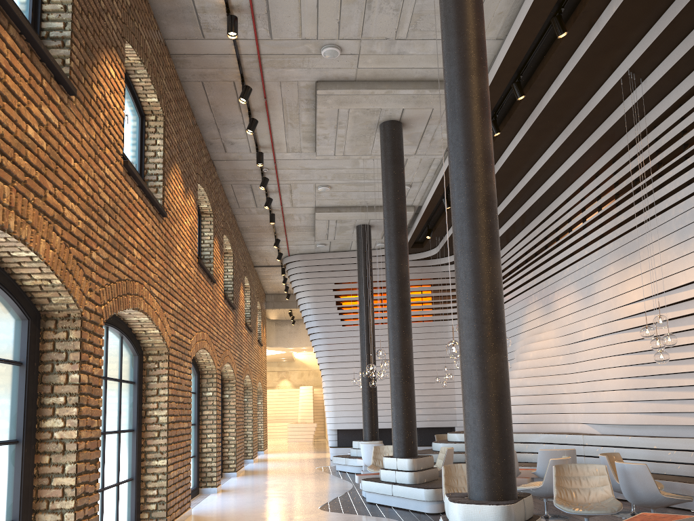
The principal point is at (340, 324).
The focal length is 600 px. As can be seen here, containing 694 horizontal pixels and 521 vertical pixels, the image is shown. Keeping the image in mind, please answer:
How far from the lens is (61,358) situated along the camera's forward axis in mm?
4621

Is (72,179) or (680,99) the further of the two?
(680,99)

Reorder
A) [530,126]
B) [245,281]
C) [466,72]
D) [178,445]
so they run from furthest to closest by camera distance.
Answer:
[245,281]
[530,126]
[178,445]
[466,72]

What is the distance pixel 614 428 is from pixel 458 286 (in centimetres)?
632

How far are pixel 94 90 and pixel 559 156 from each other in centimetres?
777

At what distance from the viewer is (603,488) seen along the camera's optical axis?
20.9 feet

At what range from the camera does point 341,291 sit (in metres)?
17.8

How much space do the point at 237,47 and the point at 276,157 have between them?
136 inches

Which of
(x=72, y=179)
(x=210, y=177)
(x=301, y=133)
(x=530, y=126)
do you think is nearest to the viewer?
(x=72, y=179)

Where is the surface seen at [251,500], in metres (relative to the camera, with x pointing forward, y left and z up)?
(9.82, 1.46, -2.89)

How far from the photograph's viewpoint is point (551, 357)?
11.5 meters

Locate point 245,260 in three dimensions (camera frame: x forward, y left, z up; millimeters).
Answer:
(16772, 2649, 1824)

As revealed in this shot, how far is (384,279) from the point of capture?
17712 mm

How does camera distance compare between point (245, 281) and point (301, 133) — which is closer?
point (301, 133)

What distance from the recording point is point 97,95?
5.14 m

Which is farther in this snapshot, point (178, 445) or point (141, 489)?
point (178, 445)

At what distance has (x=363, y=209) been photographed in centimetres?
1397

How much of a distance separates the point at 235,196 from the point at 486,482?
33.1 feet

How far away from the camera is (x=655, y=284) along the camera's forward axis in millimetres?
8240

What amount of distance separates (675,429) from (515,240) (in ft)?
21.8

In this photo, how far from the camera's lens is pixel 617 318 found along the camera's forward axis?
9288mm

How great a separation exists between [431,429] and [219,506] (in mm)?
9318

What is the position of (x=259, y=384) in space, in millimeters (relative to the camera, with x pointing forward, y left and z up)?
(21128, 2834, -2111)
